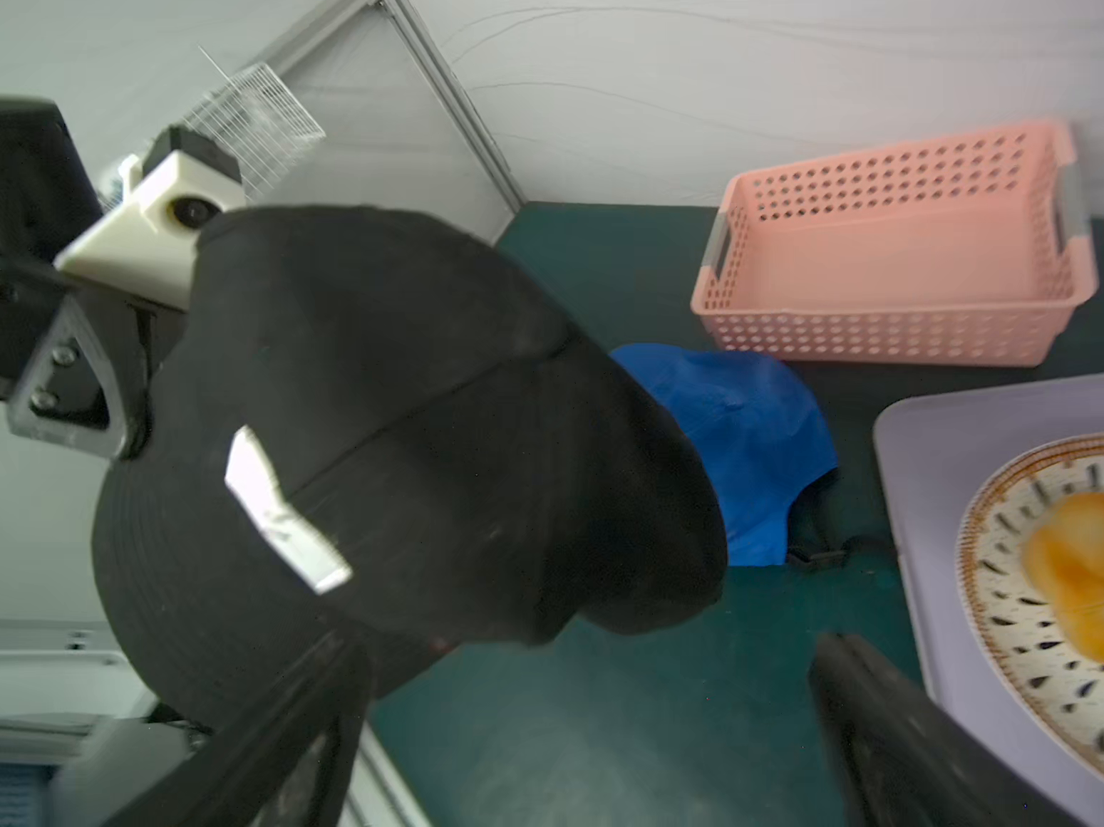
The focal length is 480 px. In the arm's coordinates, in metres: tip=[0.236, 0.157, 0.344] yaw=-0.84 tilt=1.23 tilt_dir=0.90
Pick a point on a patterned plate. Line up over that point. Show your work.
Patterned plate: pixel (1102, 697)
Where the gripper would land: (795, 798)
Offset right in the image ≈ 0.183 m
Offset up in the image ≈ 0.040 m
Image right, in the arm's axes = (cos(yaw), sin(yaw)) = (cos(-0.84), sin(-0.84)) = (0.667, -0.745)
Image up, in the arm's axes = (-sin(yaw), cos(yaw)) = (0.745, 0.667)
Move = offset right · image right + offset up · image up = 0.183 · (0.667, -0.745) + 0.040 · (0.745, 0.667) = (0.152, -0.110) m
New position = tip + move = (0.236, 0.157) + (0.152, -0.110) = (0.388, 0.047) m
Length of the move = √(0.152² + (-0.110)²) = 0.188 m
Lined up to begin with (within 0.02 m)? 0.188 ≥ 0.02, so no
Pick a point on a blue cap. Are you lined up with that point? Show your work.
Blue cap: pixel (732, 430)
Where the gripper would land: (795, 798)
Offset right in the image ≈ 0.020 m (as if seen from straight overhead; perspective puts the point's pixel left of the landing spot)
Offset up in the image ≈ 0.211 m
Image right, in the arm's axes = (cos(yaw), sin(yaw)) = (cos(-0.84), sin(-0.84)) = (0.667, -0.745)
Image up, in the arm's axes = (-sin(yaw), cos(yaw)) = (0.745, 0.667)
Move = offset right · image right + offset up · image up = 0.020 · (0.667, -0.745) + 0.211 · (0.745, 0.667) = (0.171, 0.126) m
New position = tip + move = (0.236, 0.157) + (0.171, 0.126) = (0.407, 0.283) m
Length of the move = √(0.171² + 0.126²) = 0.212 m
Lined up (within 0.02 m)? 0.212 ≥ 0.02, so no
